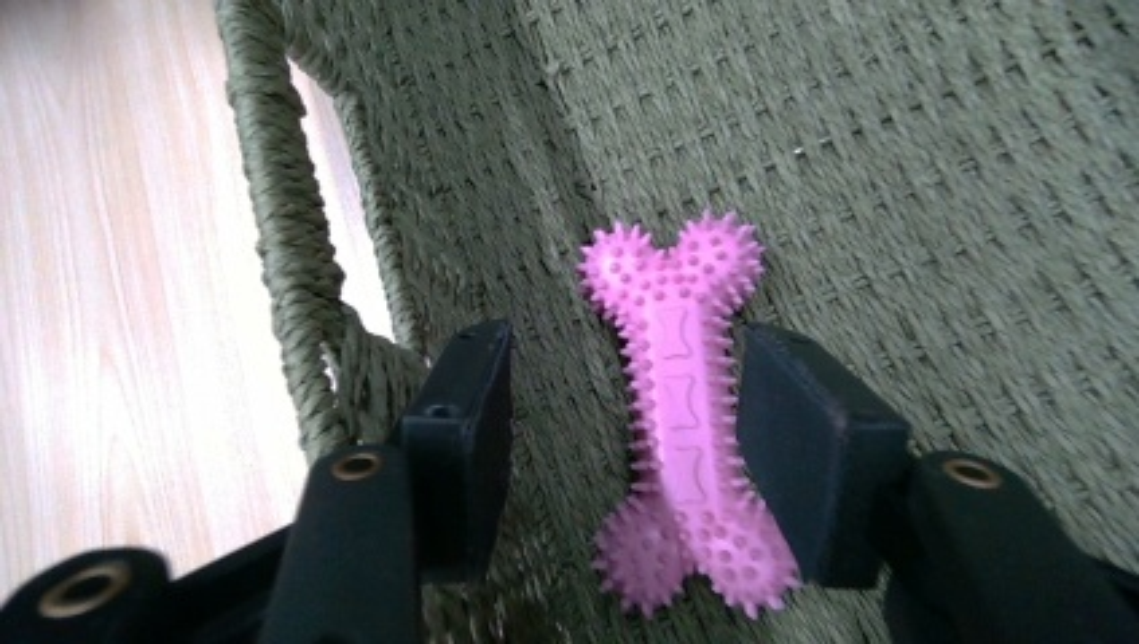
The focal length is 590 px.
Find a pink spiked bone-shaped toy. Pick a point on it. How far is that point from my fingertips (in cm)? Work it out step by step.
Where the fingertips would meet: at (614, 355), depth ≈ 11.2 cm
Pink spiked bone-shaped toy: at (689, 524), depth ≈ 16.2 cm
Forward = object depth - fingertip depth = 16.2 - 11.2 = 5.0 cm
Right of the fingertips ≈ 2.5 cm
Down from the fingertips ≈ 5.0 cm
Distance = √(forward² + right² + down²) = √(5.0² + 2.5² + 5.0²) = 7.5 cm
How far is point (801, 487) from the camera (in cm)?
7.8
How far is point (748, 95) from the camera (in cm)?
21.4
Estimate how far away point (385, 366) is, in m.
0.101
